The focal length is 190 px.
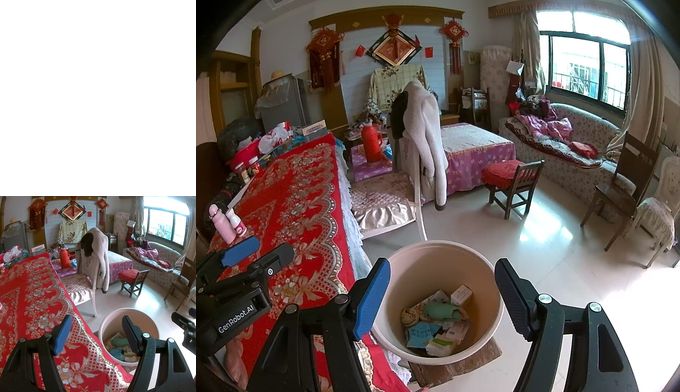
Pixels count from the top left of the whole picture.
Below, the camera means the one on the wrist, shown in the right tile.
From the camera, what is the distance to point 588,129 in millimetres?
1638

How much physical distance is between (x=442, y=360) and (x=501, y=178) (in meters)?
1.241

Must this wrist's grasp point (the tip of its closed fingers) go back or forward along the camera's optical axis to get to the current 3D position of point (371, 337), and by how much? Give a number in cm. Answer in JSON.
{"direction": "forward", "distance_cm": 11.1}

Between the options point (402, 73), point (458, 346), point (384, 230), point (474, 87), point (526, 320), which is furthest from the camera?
point (474, 87)

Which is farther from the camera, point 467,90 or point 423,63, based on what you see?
point 467,90

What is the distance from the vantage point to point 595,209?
1436mm

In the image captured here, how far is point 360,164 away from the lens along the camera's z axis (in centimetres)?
140.7

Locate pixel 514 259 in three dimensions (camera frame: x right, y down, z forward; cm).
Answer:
(51.0, 30.8, 117.3)

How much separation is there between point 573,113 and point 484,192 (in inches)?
71.14

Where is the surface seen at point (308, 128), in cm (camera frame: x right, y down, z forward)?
(-70.3, -46.5, 73.9)

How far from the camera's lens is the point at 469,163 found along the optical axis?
1.563 meters

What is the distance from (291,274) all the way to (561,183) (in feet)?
7.553

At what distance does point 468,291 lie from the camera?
0.451 meters

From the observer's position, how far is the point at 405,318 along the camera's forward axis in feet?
1.465

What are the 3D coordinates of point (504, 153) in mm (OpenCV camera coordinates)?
(618, -586, 1657)

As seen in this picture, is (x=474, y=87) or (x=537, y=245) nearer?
(x=537, y=245)

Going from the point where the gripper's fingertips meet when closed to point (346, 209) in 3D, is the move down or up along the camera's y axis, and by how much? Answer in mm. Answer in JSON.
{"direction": "up", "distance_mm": 53}

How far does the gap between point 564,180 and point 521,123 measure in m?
0.941

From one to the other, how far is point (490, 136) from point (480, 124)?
1.447m

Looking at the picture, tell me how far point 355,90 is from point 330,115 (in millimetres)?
510

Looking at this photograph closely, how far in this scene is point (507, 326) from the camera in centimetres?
83.6

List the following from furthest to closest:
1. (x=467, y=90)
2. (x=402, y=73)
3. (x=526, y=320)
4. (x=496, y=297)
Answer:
(x=467, y=90) → (x=402, y=73) → (x=496, y=297) → (x=526, y=320)

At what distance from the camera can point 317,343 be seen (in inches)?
7.61

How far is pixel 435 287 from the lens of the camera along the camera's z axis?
0.510 m

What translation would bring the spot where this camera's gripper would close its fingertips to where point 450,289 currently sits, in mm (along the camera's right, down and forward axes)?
(30, 177, 375)

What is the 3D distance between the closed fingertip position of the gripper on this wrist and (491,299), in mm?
281
